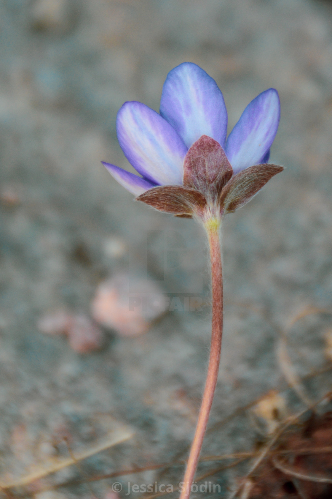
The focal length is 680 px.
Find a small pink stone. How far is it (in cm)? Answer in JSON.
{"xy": [127, 304], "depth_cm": 14.2}
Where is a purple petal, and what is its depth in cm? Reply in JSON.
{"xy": [254, 131], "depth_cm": 8.6}
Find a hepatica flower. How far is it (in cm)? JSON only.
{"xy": [195, 148], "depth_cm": 8.5}
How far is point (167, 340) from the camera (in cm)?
14.1
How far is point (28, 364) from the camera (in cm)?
13.2
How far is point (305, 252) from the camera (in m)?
0.16
